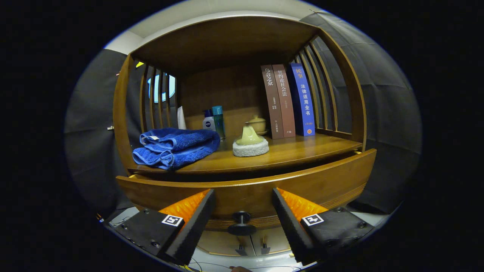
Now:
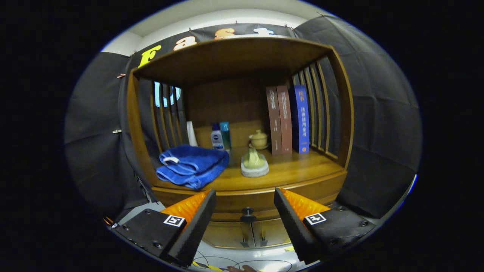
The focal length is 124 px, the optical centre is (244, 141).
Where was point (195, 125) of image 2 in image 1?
[187, 113]
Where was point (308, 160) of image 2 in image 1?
[315, 140]
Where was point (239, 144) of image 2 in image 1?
[234, 134]
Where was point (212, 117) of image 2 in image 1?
[205, 105]
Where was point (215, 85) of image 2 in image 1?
[210, 73]
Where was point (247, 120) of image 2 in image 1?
[243, 107]
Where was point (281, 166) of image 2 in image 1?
[284, 146]
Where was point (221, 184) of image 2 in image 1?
[204, 165]
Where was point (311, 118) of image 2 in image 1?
[313, 98]
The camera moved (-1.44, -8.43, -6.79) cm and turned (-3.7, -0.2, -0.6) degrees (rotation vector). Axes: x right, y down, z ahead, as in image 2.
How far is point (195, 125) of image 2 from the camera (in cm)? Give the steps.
Same point in image 1: (187, 113)
Lens distortion: too large to triangulate
Depth by eye ~ 56.1 cm
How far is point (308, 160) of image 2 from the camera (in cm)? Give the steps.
Same point in image 1: (315, 140)
Lens distortion: too large to triangulate
Depth by eye ~ 33.7 cm
